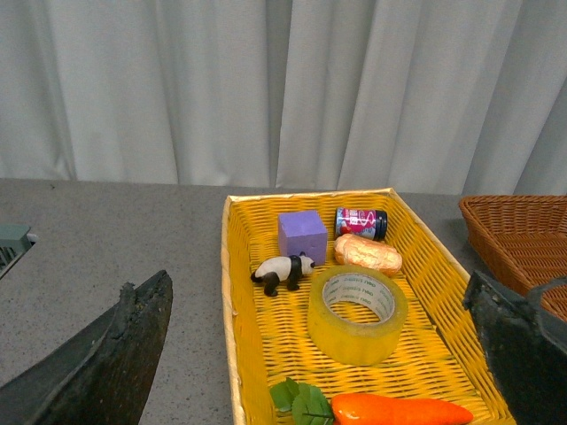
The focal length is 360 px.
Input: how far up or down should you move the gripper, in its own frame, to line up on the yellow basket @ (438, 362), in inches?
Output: Down by 10.6 in.
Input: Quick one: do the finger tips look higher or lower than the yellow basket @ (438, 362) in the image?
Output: Higher.
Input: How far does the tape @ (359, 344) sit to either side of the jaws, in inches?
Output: Right by 2.7 in.
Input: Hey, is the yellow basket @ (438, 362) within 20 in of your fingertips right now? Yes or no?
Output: Yes.
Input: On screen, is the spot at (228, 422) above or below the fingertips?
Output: Below.
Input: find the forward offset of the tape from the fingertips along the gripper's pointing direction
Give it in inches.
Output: 6.8 in.
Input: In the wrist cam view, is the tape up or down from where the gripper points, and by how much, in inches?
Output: Down by 9.2 in.
